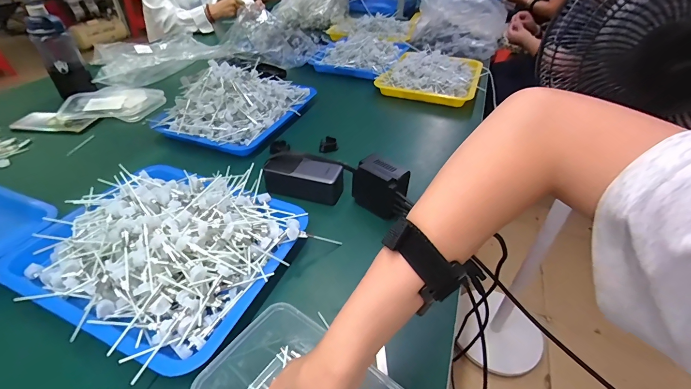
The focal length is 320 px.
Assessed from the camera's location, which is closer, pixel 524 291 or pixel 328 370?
pixel 328 370

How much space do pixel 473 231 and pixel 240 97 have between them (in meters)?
0.61

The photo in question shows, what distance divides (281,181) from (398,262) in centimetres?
36.1

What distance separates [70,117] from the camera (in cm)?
75.6

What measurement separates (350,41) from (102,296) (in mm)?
985

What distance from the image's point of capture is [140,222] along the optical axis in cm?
37.4

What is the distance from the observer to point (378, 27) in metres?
1.25

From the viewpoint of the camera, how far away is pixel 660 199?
17.0cm

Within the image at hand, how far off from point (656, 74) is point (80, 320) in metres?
0.77

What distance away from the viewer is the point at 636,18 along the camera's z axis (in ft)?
1.29

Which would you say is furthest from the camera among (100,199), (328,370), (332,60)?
(332,60)

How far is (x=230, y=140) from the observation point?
2.160 feet

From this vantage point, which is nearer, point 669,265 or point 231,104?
point 669,265

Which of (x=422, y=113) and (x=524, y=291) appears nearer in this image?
(x=422, y=113)

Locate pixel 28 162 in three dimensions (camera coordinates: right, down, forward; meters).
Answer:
(-0.628, -0.064, 0.644)

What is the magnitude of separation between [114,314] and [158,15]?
56.39 inches

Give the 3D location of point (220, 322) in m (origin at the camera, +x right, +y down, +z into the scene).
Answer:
(-0.138, 0.142, 0.359)

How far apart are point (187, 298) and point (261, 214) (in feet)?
0.50

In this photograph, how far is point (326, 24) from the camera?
1402 mm

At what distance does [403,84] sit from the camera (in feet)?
2.91

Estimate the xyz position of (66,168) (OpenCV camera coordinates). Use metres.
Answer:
(-0.555, -0.051, 0.644)

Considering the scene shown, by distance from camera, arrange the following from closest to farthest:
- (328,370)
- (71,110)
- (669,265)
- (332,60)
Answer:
(669,265)
(328,370)
(71,110)
(332,60)

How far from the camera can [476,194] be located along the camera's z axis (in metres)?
0.21
